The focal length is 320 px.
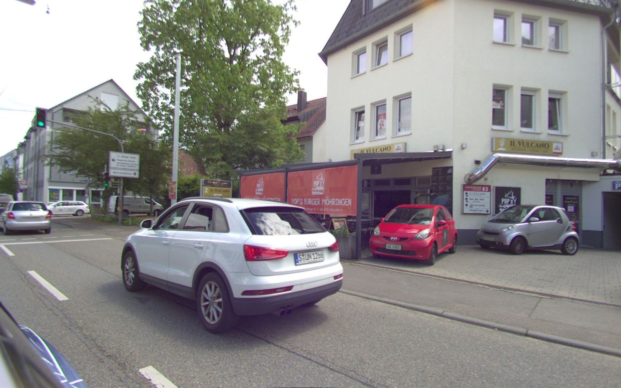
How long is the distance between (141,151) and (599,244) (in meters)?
25.7

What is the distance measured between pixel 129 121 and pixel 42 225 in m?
13.7

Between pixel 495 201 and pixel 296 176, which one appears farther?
pixel 495 201

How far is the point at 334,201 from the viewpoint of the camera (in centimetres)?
940

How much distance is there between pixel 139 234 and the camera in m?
14.8

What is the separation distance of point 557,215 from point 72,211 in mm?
36210

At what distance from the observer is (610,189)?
1270cm

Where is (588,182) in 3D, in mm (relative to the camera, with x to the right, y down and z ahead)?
(11589, -408, 13233)

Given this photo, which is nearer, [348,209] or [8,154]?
[348,209]

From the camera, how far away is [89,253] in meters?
9.51

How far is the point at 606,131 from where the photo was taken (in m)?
13.0

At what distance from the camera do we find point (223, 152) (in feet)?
61.5

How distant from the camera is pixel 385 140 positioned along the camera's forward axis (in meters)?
14.2

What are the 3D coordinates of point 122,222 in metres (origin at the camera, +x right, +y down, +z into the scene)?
(-11.24, 1.75, 19.78)

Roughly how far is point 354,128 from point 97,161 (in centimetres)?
1603

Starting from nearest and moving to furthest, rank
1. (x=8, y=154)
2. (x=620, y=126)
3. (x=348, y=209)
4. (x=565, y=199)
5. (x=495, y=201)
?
1. (x=348, y=209)
2. (x=495, y=201)
3. (x=565, y=199)
4. (x=620, y=126)
5. (x=8, y=154)

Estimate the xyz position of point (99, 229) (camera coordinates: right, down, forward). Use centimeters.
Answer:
(-1118, 190, 1746)

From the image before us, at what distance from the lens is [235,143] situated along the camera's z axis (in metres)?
18.2

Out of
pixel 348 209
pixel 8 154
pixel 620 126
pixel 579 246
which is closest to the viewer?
pixel 348 209

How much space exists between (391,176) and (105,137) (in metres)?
17.6

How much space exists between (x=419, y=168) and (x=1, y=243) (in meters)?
15.5

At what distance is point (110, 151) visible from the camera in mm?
20533

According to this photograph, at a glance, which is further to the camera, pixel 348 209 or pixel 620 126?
pixel 620 126
